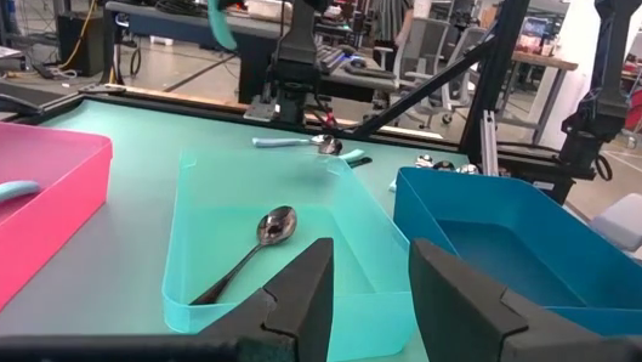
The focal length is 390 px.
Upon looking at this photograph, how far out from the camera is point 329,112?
798 millimetres

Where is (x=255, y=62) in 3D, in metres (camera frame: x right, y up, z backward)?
(-0.166, 0.301, -1.012)

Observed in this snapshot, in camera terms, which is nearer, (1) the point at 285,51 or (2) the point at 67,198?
(2) the point at 67,198

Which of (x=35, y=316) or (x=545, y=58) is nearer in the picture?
(x=35, y=316)

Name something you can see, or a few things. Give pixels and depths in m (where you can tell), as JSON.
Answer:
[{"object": "mint tray", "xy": [182, 292]}, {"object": "dark-handled spoon", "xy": [277, 224], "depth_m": 0.410}]

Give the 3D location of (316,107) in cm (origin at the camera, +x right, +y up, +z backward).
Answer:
(-0.9, 14.6, -78.7)

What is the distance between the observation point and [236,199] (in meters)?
0.469

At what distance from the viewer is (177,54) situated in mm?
4238

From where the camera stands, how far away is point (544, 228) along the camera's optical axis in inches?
18.30

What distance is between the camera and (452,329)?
0.075 m

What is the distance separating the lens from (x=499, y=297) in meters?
0.069

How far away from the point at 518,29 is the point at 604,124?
0.773ft

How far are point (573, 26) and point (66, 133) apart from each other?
156.49 inches

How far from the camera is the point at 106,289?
31.9 centimetres

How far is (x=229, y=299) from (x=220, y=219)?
0.129 meters

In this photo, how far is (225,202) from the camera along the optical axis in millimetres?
466

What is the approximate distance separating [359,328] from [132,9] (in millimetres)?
1057
